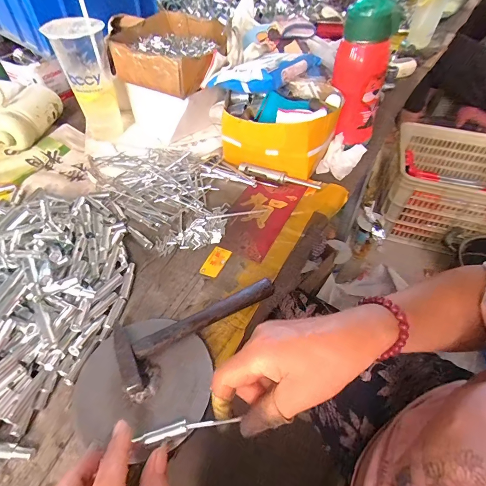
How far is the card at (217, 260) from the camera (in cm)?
39.7
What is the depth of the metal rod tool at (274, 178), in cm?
49.1
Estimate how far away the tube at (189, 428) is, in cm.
26.3
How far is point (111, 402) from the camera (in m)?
0.287
